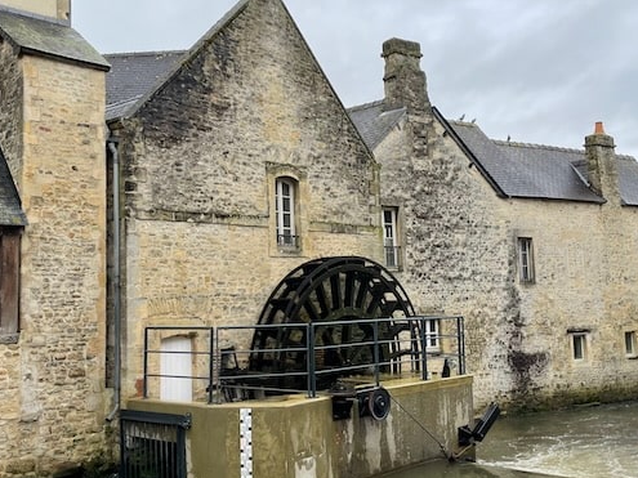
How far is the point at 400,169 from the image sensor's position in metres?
15.3

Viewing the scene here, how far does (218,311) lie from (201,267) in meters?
0.71

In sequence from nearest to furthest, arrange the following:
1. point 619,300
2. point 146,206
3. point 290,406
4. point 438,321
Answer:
point 290,406 → point 146,206 → point 438,321 → point 619,300

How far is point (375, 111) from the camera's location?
54.4 feet

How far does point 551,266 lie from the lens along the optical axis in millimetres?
17784

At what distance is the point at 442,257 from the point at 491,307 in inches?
69.5

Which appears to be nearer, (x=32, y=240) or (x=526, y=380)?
(x=32, y=240)

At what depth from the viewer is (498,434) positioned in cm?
1444

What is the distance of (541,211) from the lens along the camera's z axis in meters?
17.8

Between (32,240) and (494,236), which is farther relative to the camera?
(494,236)

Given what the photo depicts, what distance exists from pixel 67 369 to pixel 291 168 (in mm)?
5013

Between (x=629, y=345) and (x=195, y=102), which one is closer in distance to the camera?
(x=195, y=102)

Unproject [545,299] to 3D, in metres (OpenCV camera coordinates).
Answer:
(5.30, 1.42, 17.57)

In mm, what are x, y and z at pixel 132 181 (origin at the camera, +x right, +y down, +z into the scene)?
(-2520, -781, 9980)

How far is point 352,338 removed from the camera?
40.4 feet

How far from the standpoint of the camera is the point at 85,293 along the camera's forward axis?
30.4 feet

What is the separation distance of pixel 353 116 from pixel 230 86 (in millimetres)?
6499

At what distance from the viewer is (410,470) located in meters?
10.4

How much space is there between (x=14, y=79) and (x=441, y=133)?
31.2ft

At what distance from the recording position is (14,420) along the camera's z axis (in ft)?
28.2

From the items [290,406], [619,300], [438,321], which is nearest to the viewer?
[290,406]

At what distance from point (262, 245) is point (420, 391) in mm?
3293

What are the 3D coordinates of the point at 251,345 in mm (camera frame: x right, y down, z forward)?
(-1036, 1648, 11458)
